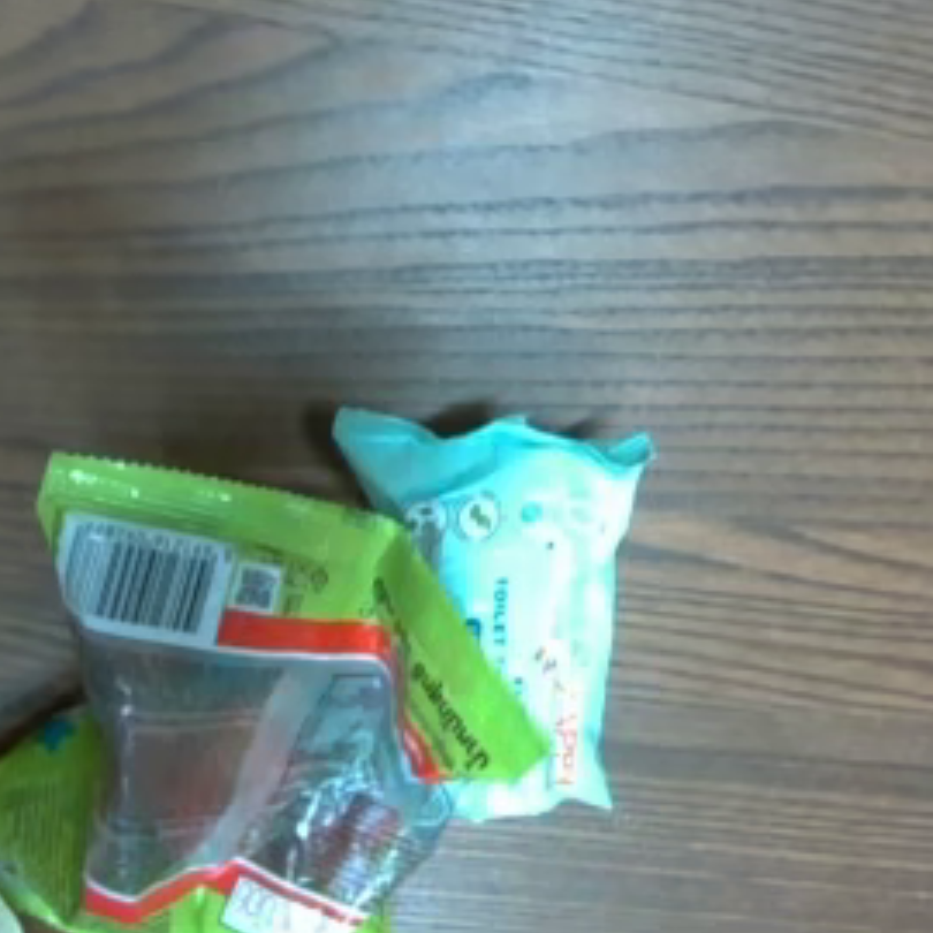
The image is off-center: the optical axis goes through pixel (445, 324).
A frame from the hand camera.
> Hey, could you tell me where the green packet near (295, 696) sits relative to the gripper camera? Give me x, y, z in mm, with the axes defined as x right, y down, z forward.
(-34, 86, 259)
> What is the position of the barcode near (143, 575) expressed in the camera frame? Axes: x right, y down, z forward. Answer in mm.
(-66, 55, 244)
